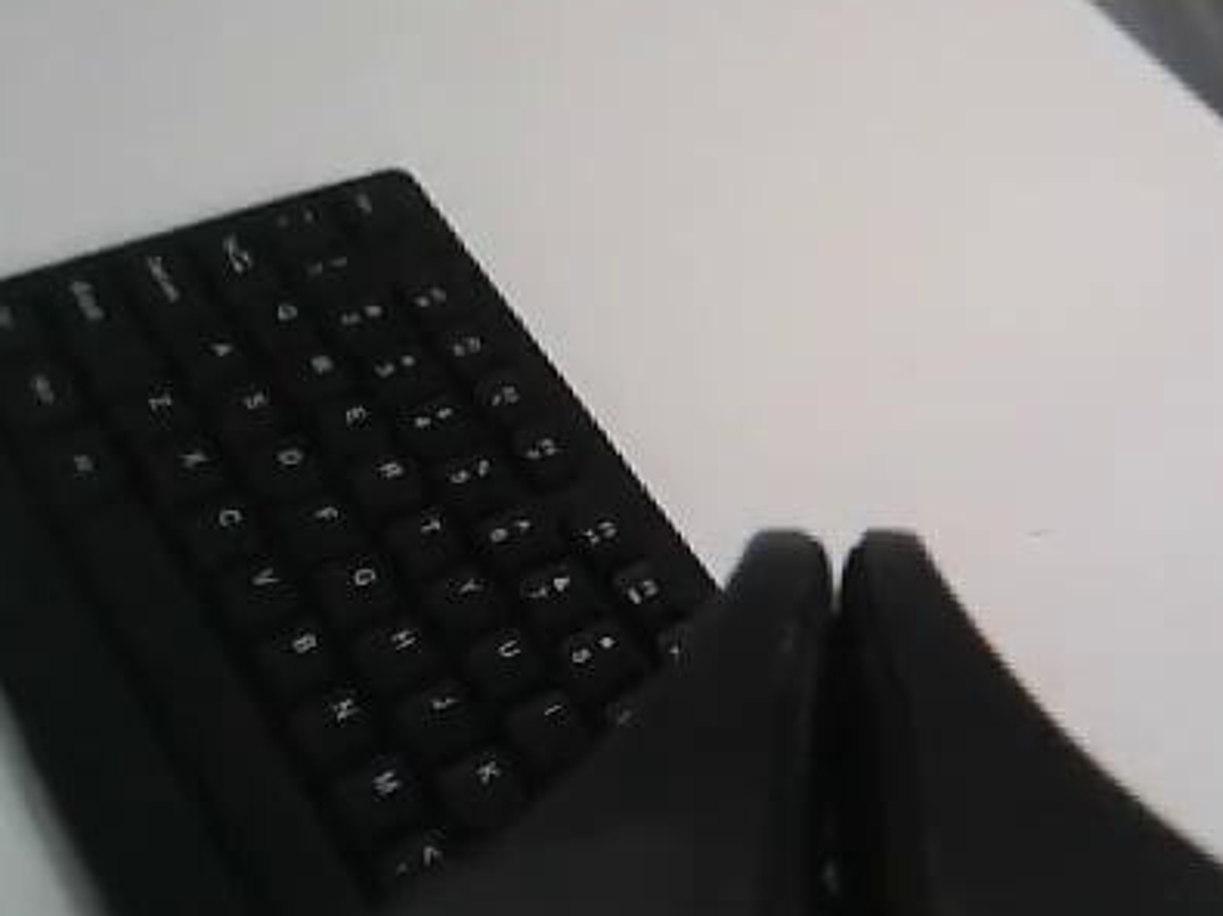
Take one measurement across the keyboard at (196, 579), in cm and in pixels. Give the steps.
True span ≈ 14.7 cm
Endpoints: (1, 690), (559, 374)
Apparent span = √((559 - 1)² + (690 - 374)²) = 641 px
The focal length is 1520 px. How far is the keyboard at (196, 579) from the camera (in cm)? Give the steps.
Depth = focal length × true span / apparent span = 1520 × 14.7 / 641 = 34.9 cm
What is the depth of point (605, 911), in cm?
6.3
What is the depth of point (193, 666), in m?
0.330
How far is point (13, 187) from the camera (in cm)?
42.3
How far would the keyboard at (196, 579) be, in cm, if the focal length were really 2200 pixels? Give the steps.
Depth = focal length × true span / apparent span = 2200 × 14.7 / 641 = 50.5 cm
